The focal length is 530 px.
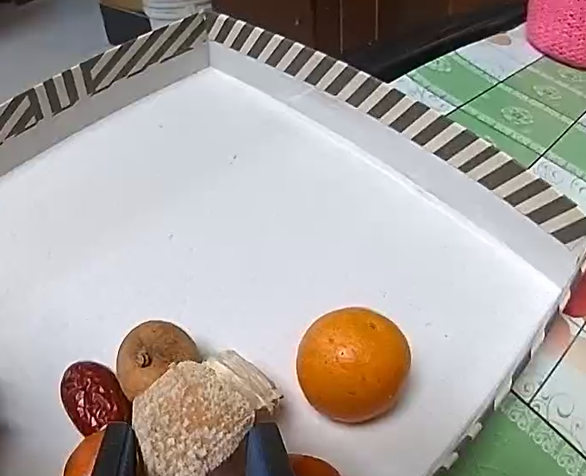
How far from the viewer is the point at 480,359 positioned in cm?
17.5

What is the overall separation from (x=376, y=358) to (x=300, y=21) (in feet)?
4.596

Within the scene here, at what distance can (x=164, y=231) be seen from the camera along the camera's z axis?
20.8 centimetres

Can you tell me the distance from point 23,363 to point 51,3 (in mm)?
3359

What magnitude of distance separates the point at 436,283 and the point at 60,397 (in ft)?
0.462

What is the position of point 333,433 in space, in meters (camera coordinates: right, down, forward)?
(0.014, 0.058, 0.154)

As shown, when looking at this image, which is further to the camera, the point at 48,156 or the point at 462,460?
the point at 48,156

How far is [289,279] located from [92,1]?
3.145 meters

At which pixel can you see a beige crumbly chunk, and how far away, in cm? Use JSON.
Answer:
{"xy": [190, 427], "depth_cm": 10.9}

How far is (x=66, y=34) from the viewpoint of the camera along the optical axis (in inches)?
94.54

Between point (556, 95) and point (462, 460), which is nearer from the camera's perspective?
point (462, 460)

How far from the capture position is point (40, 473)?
13.6 cm

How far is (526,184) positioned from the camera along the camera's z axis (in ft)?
0.638

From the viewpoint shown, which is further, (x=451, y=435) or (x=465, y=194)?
(x=465, y=194)

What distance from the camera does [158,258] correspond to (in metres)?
0.198

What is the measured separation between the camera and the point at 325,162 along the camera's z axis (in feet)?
0.792

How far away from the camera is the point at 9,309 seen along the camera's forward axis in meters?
0.178

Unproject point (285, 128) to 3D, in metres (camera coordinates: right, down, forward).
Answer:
(-0.002, -0.054, 0.258)
